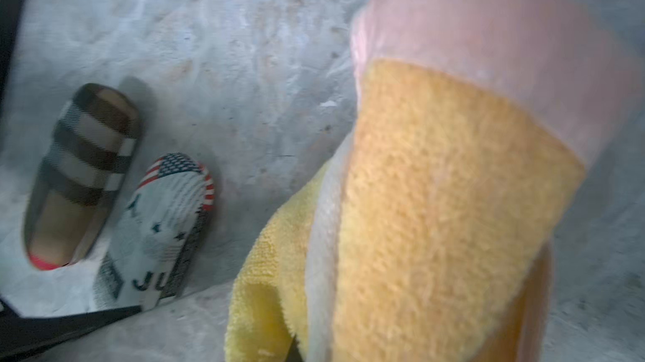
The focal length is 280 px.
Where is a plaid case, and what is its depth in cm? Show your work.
Pixel: (98, 129)
Endpoints: (43, 268), (114, 90)
Span in pixels = sqrt((114 - 43)**2 + (268 - 90)**2) = 192 px
True span ~ 15.8 cm
Distance from the camera = focal length * true span / span in pixels = 280 * 15.8 / 192 = 23.0 cm
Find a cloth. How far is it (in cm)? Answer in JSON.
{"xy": [438, 169], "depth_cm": 5.6}
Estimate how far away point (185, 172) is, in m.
0.204
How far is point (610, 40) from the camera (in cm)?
15.3
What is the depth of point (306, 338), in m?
0.071
